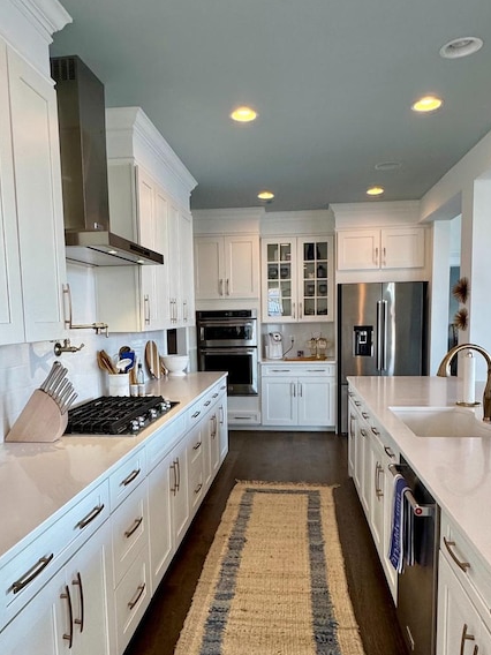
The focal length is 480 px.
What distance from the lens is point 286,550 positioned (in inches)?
108

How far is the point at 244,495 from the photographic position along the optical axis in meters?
3.65

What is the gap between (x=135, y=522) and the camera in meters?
1.90

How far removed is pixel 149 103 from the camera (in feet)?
9.66

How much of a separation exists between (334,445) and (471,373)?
274 cm

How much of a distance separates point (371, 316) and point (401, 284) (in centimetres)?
48

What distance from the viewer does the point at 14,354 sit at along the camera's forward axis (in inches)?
83.0

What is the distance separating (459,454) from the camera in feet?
5.64

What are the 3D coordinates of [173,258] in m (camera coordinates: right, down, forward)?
(-0.59, -0.54, 3.96)

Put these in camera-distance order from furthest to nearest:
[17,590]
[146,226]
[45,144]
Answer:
[146,226] > [45,144] > [17,590]

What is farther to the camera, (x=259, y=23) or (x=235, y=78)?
(x=235, y=78)

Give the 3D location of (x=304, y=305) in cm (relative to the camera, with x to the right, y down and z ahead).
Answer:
(74, -25, 600)

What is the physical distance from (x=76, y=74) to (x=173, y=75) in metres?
0.50

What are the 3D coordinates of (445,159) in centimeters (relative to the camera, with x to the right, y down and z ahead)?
(164, -135, 409)

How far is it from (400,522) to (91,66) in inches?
101

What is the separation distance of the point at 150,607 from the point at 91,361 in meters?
1.46

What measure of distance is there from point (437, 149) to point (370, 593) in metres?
3.21

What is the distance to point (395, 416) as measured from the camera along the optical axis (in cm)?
245

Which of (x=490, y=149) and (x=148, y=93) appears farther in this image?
(x=490, y=149)

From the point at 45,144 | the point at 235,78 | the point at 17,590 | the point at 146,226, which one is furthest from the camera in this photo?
the point at 146,226

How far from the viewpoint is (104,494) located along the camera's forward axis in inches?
62.4

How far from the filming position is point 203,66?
8.34ft

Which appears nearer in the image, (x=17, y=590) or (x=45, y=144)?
(x=17, y=590)
